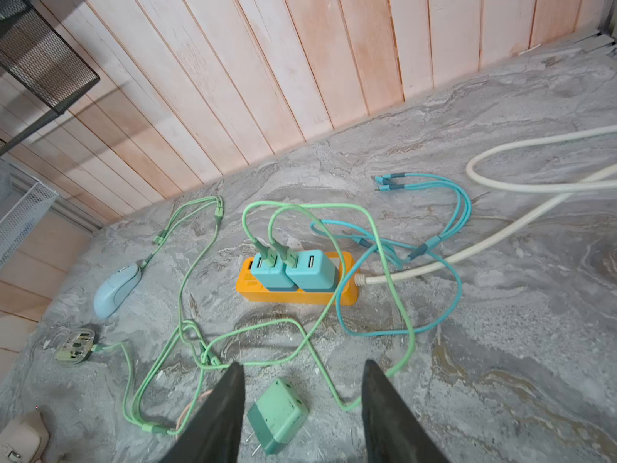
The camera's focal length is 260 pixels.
The camera is separated from the point at (545,83) by 34.9 cm.
Between the point at (545,83) and the point at (597,240), the distance is 23.2 cm.
From the point at (53,202) to the point at (545,15) it is 108.3 cm.
Measured from the camera, the point at (597,240) is 23.3 cm away.
The point at (53,202) has a depth from the camera of 67.9 cm.
The camera sees the point at (182,47) at a depth of 42.8 cm.
The point at (545,15) is farther from the camera than the point at (557,196) by 12.7 cm.
The distance from the camera to the point at (577,79) is 33.2 cm.
